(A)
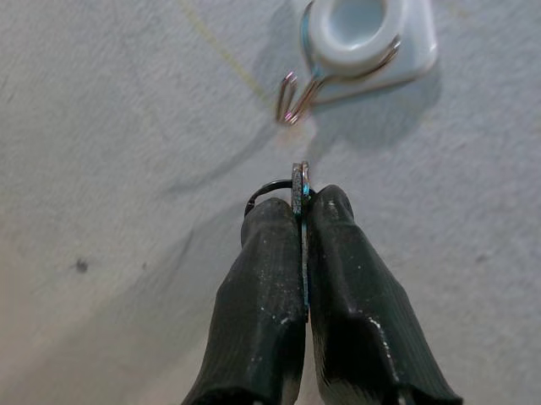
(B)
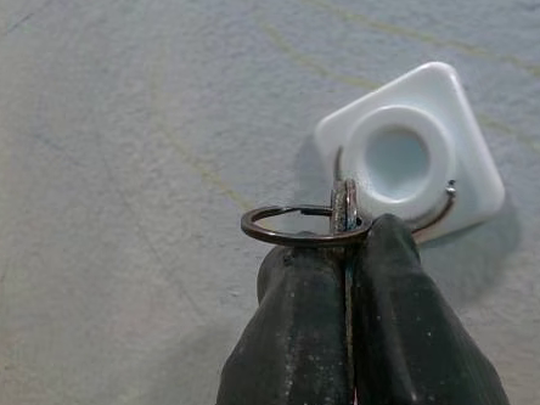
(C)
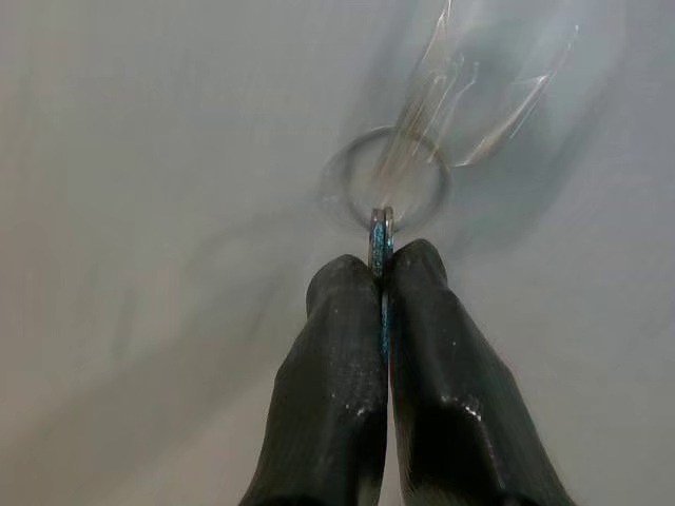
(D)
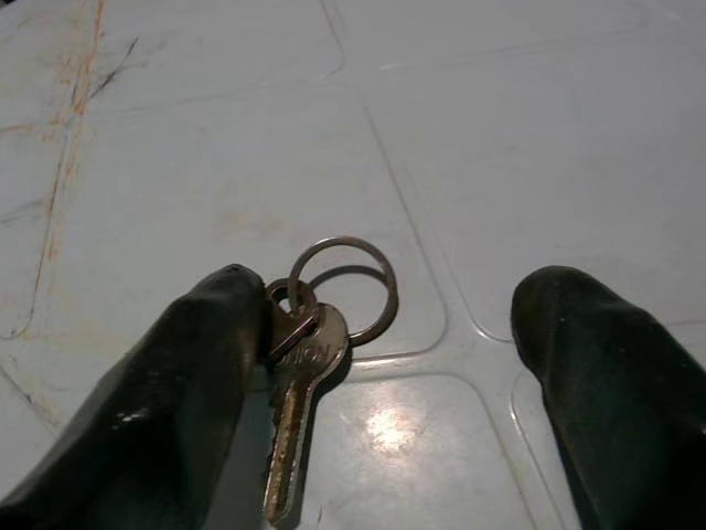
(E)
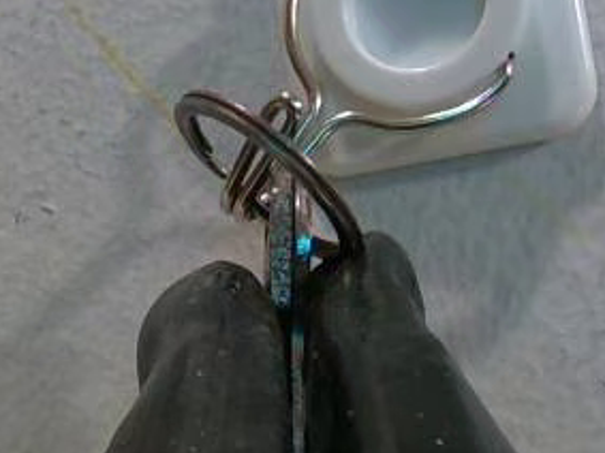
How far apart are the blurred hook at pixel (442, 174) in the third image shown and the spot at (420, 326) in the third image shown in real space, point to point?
approximately 0.06 m
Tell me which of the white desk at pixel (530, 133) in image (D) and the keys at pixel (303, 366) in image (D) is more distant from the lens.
the white desk
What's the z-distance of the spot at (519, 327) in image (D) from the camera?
approximately 0.10 m
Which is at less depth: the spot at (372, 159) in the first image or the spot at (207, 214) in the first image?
the spot at (372, 159) in the first image
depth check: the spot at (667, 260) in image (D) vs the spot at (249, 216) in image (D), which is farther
the spot at (249, 216) in image (D)
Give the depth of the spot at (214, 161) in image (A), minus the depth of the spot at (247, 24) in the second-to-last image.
-0.06 m
